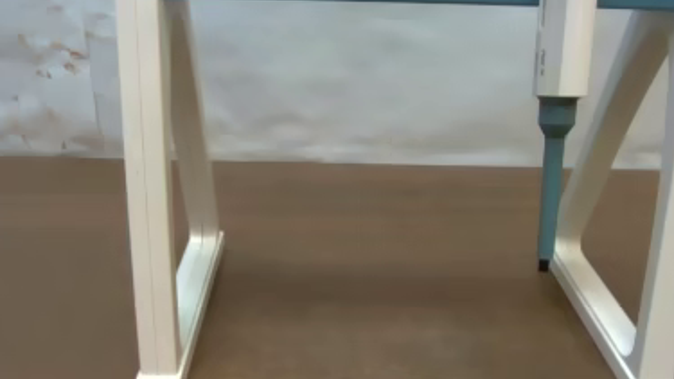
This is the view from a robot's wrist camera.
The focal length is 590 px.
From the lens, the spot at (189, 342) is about 34.3 cm away.
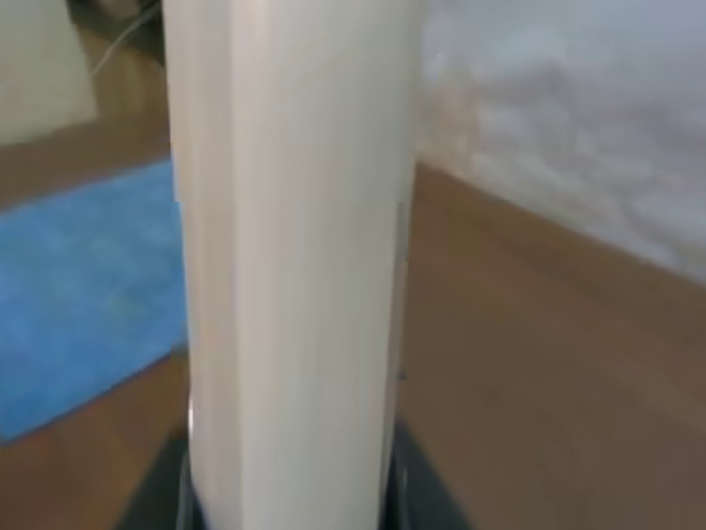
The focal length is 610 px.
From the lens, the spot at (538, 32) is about 52.6 cm away.
